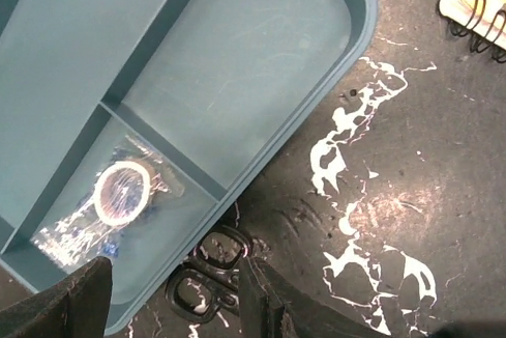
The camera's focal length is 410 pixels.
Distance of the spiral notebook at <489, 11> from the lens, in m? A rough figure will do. Approximately 0.16 m.
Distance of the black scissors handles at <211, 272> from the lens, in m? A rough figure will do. Approximately 0.23 m.
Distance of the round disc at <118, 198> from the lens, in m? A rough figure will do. Approximately 0.22 m.
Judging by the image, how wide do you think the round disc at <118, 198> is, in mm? Something like 38 mm.
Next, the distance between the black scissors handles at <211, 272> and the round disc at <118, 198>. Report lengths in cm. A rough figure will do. Roughly 6 cm in a straight line.
